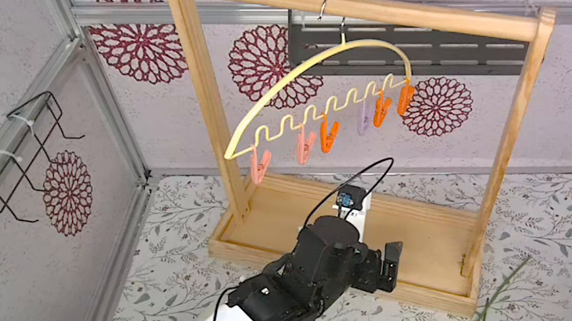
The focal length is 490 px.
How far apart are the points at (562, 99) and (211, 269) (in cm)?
88.1
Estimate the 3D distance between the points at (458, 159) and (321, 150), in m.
0.542
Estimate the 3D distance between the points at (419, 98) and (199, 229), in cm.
58.9
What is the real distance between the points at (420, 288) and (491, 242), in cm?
24.0
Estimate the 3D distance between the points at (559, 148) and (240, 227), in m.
0.811
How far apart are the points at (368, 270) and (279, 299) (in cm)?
16.3
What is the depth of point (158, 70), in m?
1.058
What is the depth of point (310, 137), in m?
0.815
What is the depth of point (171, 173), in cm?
127.5
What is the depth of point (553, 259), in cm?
107.4
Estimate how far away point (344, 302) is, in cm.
100.5
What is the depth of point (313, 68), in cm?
69.7
